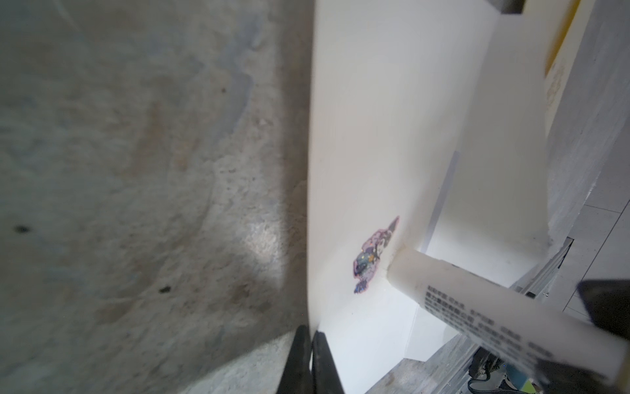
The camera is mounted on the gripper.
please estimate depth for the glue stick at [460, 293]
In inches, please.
~3.8 inches
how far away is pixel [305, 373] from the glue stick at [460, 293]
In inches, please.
~2.9 inches
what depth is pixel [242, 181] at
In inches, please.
~2.6 inches
